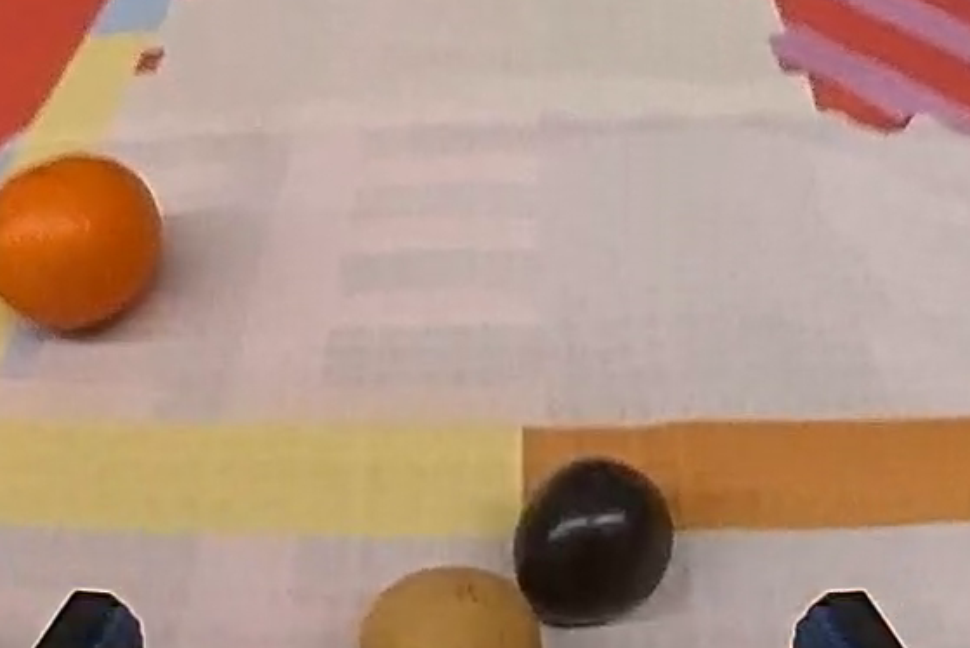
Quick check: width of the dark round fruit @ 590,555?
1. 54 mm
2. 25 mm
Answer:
2
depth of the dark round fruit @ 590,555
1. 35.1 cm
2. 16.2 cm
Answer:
2
